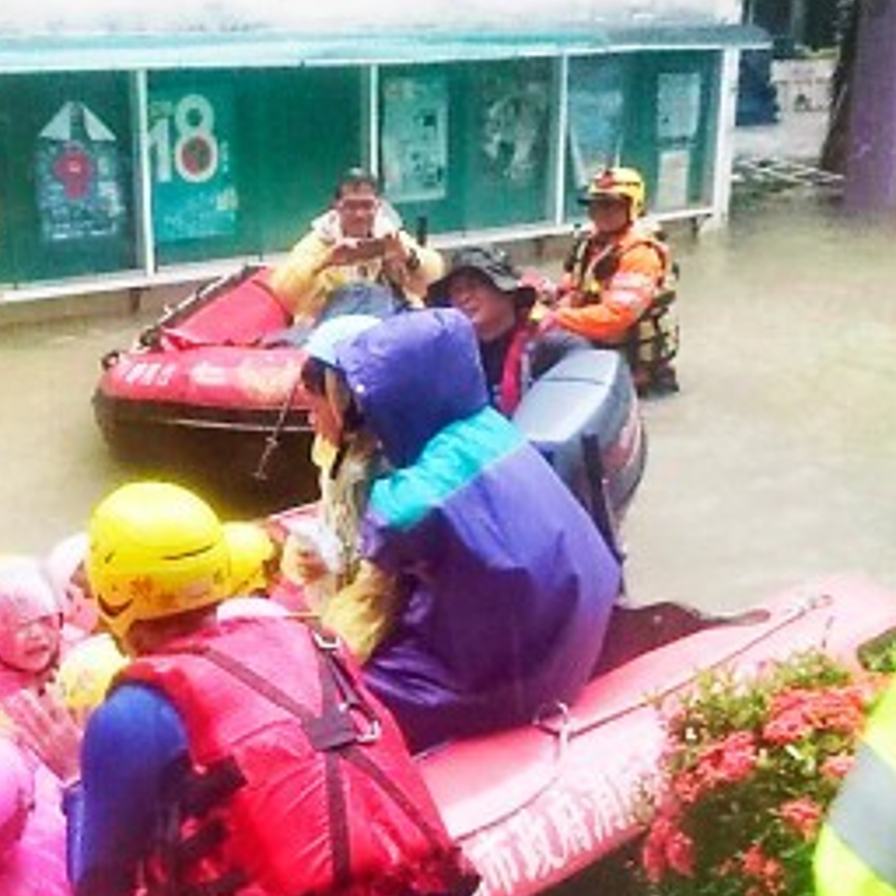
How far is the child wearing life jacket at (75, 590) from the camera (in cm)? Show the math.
Edges: (63, 538), (79, 642)
Real span ~ 26.5 cm
Apparent span = sqrt((79 - 63)**2 + (642 - 538)**2) = 105 px
Focal length ~ 1520 px
Depth = focal length * real span / apparent span = 1520 * 26.5 / 105 = 383.6 cm
